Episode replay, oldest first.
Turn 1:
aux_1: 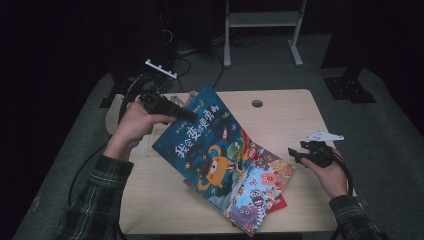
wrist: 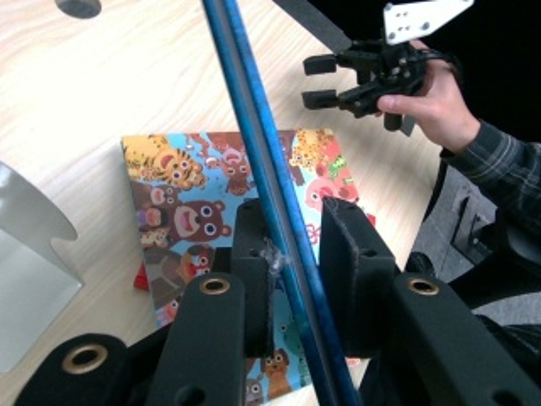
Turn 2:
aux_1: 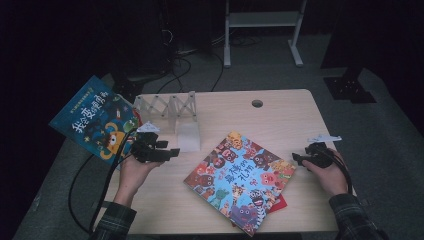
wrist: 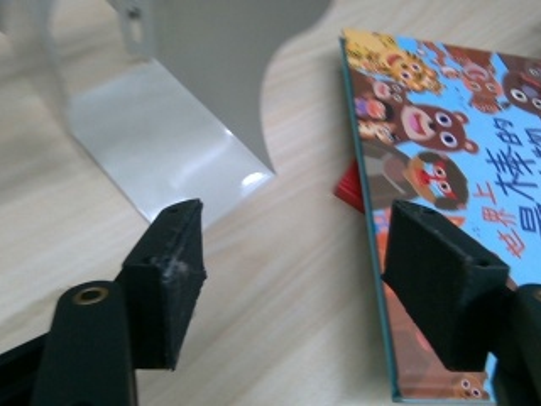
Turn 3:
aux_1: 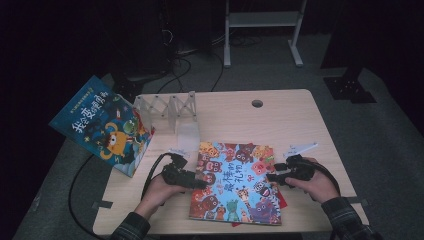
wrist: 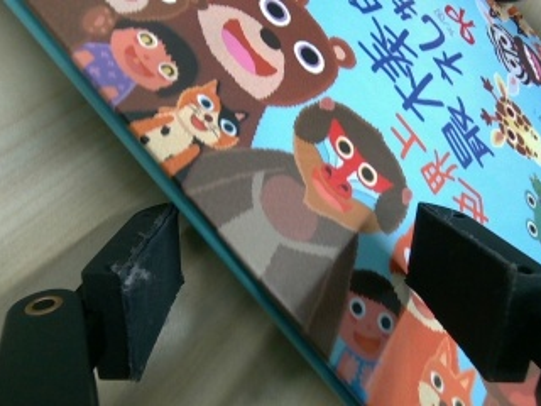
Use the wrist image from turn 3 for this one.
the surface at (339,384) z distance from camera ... 9 cm
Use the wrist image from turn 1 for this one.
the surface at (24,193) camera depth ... 19 cm
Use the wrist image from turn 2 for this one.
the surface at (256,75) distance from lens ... 21 cm
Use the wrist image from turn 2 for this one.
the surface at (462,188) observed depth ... 23 cm
